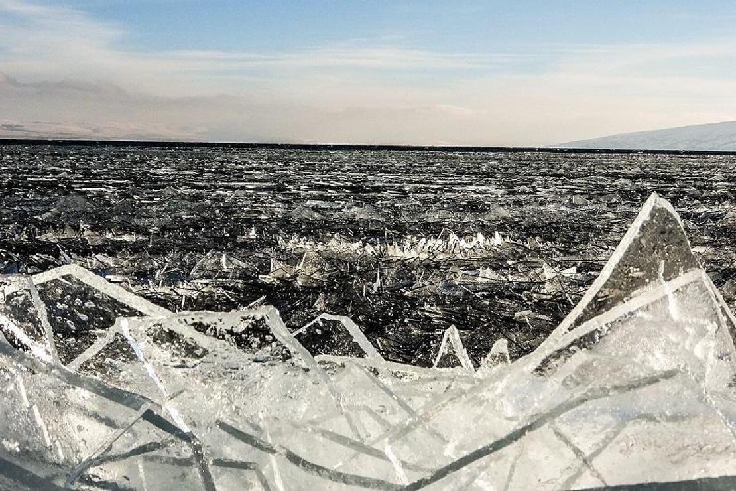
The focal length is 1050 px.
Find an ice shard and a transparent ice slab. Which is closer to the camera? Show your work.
Ice shard: at (636, 263), depth: about 178.7 cm
Transparent ice slab: at (85, 307), depth: about 215.1 cm
Compare the depths: 178.7 < 215.1
Closer: ice shard
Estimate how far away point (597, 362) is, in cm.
174.8
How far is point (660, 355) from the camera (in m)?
1.736
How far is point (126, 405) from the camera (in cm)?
170.8
